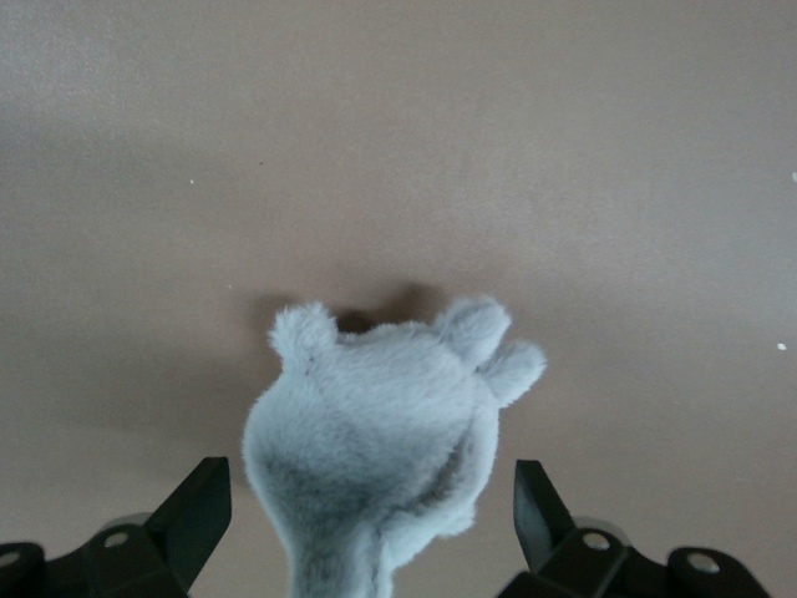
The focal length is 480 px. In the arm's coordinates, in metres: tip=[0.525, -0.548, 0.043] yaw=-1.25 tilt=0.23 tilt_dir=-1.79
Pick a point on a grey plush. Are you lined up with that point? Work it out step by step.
Grey plush: pixel (374, 455)
Where the gripper would land: (372, 486)
Error right in the image ≈ -0.001 m
Error up in the image ≈ 0.020 m
Image right, in the arm's axes = (cos(yaw), sin(yaw)) = (cos(-1.25), sin(-1.25)) = (0.315, -0.949)
Image up, in the arm's axes = (-sin(yaw), cos(yaw)) = (0.949, 0.315)
Move = error right · image right + error up · image up = -0.001 · (0.315, -0.949) + 0.020 · (0.949, 0.315) = (0.019, 0.007) m
New position = tip + move = (0.525, -0.548) + (0.019, 0.007) = (0.544, -0.541) m
Distance to move = √(0.019² + 0.007²) = 0.02025 m
Lined up (within 0.02 m)? 0.02025 ≥ 0.02, so no
